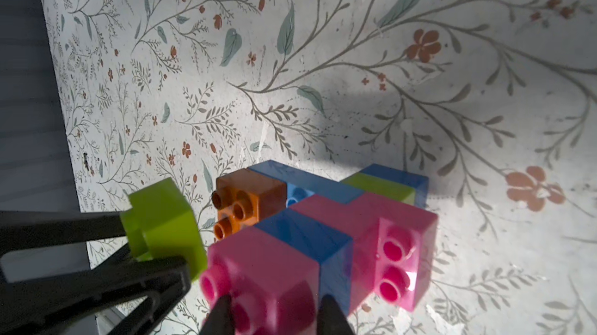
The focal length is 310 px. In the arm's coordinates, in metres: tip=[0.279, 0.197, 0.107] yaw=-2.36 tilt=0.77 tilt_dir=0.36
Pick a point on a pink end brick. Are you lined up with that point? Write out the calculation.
Pink end brick: pixel (258, 269)
Going straight down, the gripper lands at: (283, 310)
Error right in the image ≈ -0.004 m
Error up in the image ≈ 0.015 m
Image right, in the arm's axes = (cos(yaw), sin(yaw)) = (cos(-2.36), sin(-2.36)) = (-0.710, -0.704)
Image up, in the arm's axes = (-sin(yaw), cos(yaw)) = (0.704, -0.710)
Move = error right × image right + error up × image up = -0.004 × (-0.710, -0.704) + 0.015 × (0.704, -0.710) = (0.013, -0.008) m
Target = tip + move = (0.279, 0.197) + (0.013, -0.008) = (0.292, 0.189) m
Length of the move = √(0.013² + (-0.008)²) = 0.015 m
Lined up (within 0.02 m)? 0.015 < 0.02, so yes
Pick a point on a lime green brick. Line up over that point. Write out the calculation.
Lime green brick: pixel (160, 225)
Going straight down, the gripper lands at: (283, 310)
Error right in the image ≈ -0.048 m
Error up in the image ≈ 0.015 m
Image right, in the arm's axes = (cos(yaw), sin(yaw)) = (cos(-2.36), sin(-2.36)) = (-0.710, -0.704)
Image up, in the arm's axes = (-sin(yaw), cos(yaw)) = (0.704, -0.710)
Move = error right × image right + error up × image up = -0.048 × (-0.710, -0.704) + 0.015 × (0.704, -0.710) = (0.045, 0.023) m
Target = tip + move = (0.279, 0.197) + (0.045, 0.023) = (0.324, 0.220) m
Length of the move = √(0.045² + 0.023²) = 0.051 m
Lined up already (within 0.02 m)? 0.051 ≥ 0.02, so no
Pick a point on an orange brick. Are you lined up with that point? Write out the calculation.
Orange brick: pixel (249, 196)
Going straight down, the gripper lands at: (283, 310)
Error right in the image ≈ -0.048 m
Error up in the image ≈ 0.014 m
Image right, in the arm's axes = (cos(yaw), sin(yaw)) = (cos(-2.36), sin(-2.36)) = (-0.710, -0.704)
Image up, in the arm's axes = (-sin(yaw), cos(yaw)) = (0.704, -0.710)
Move = error right × image right + error up × image up = -0.048 × (-0.710, -0.704) + 0.014 × (0.704, -0.710) = (0.044, 0.024) m
Target = tip + move = (0.279, 0.197) + (0.044, 0.024) = (0.323, 0.221) m
Length of the move = √(0.044² + 0.024²) = 0.050 m
Lined up (within 0.02 m)? 0.050 ≥ 0.02, so no
